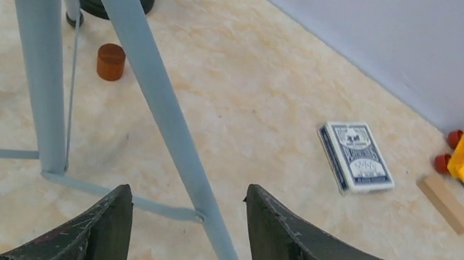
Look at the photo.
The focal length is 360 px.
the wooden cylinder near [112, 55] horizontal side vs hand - Left.
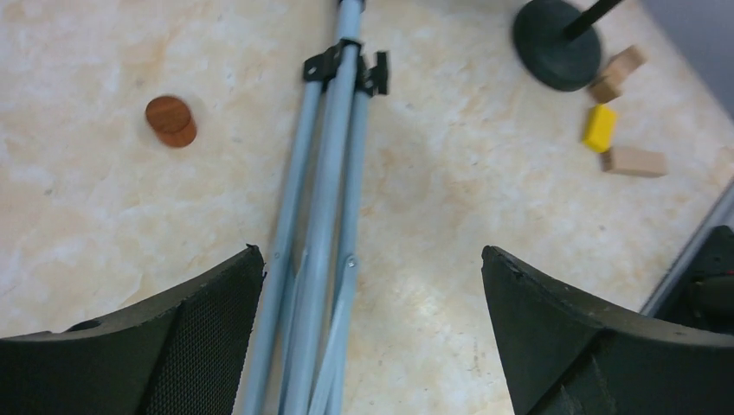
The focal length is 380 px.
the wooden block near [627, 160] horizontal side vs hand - Right.
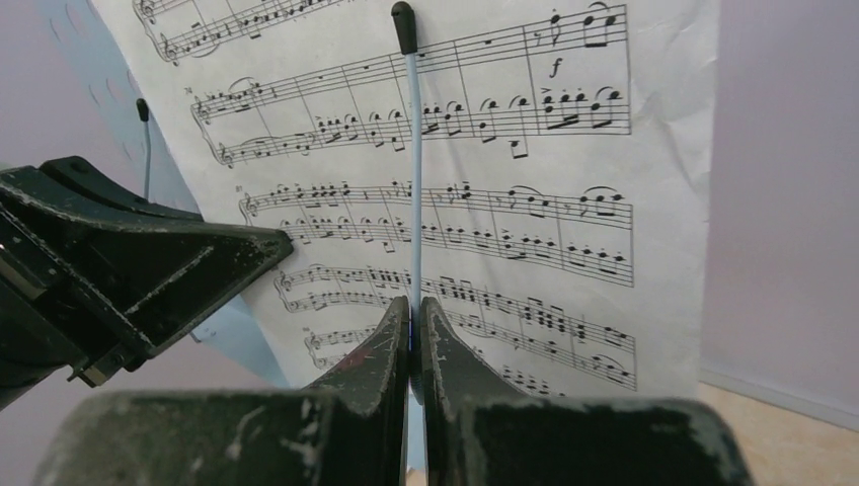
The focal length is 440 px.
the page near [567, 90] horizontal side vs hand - Right.
